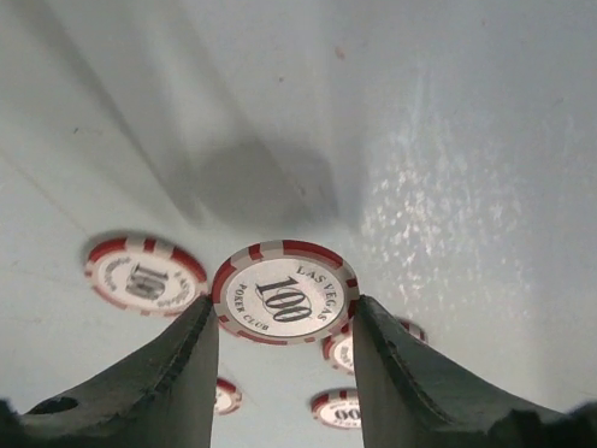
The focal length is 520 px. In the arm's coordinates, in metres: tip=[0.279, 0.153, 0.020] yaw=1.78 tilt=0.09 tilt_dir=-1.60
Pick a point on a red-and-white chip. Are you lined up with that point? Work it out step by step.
Red-and-white chip: pixel (285, 284)
Going straight down, the gripper lands at: (285, 305)
Offset right in the picture: about 0.001 m
Offset up in the picture: about 0.017 m
Picture right, in the arm's axes = (cos(yaw), sin(yaw)) = (cos(1.78), sin(1.78)) = (-0.208, 0.978)
Picture up, in the arm's axes = (-sin(yaw), cos(yaw)) = (-0.978, -0.208)
Move = offset right * picture right + offset up * picture up = 0.001 * (-0.208, 0.978) + 0.017 * (-0.978, -0.208) = (-0.017, -0.003) m
Target = tip + move = (0.279, 0.153) + (-0.017, -0.003) = (0.262, 0.150) m
Length of the move = sqrt((-0.017)^2 + (-0.003)^2) = 0.017 m
Lined up (within 0.02 m)? 0.017 < 0.02, so yes
